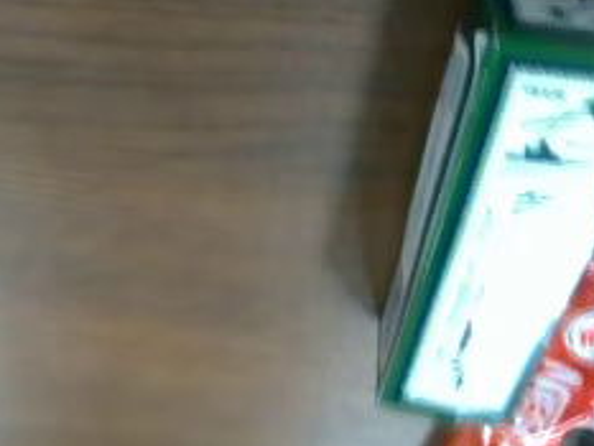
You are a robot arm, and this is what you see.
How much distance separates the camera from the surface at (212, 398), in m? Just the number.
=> 0.232
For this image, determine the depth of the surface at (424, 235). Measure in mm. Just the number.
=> 170
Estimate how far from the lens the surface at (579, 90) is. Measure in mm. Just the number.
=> 140
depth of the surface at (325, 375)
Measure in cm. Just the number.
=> 22.6
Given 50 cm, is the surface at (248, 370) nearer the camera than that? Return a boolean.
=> true
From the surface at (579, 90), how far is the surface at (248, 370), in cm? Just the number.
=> 12.0
